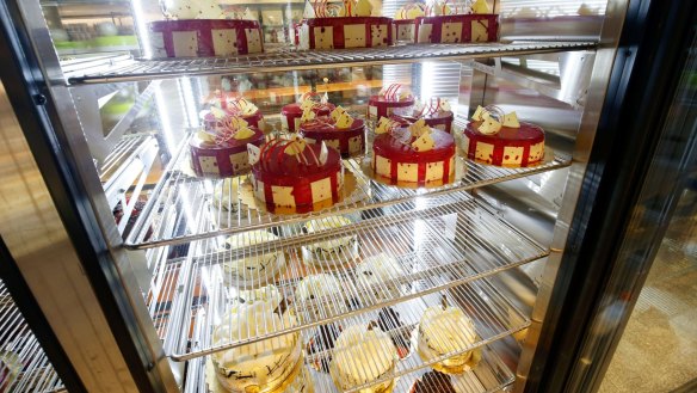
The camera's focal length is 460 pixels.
Estimate the distance between the camera and the pastry located at (257, 355).

~92.1 cm

Is it the point at (653, 215) or the point at (93, 212) that's closer to the camera?

the point at (93, 212)

What distance separates the point at (414, 231) from the camera?

~128.2 cm

